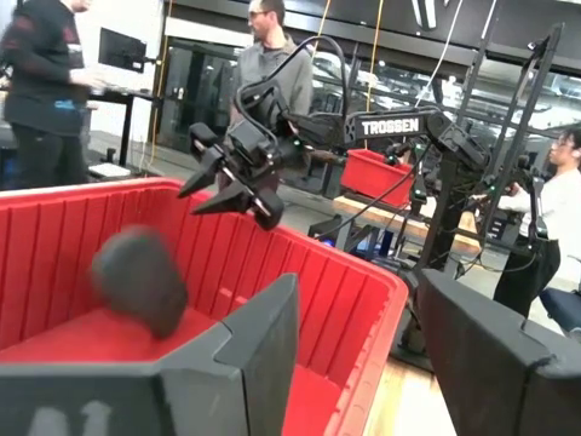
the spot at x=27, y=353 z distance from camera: 51.2 centimeters.
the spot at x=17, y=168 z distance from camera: 298.6 centimeters.
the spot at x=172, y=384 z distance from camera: 3.8 centimeters.
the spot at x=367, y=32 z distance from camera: 467.6 centimeters.
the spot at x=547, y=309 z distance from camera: 226.3 centimeters.
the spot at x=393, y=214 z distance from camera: 197.3 centimeters.
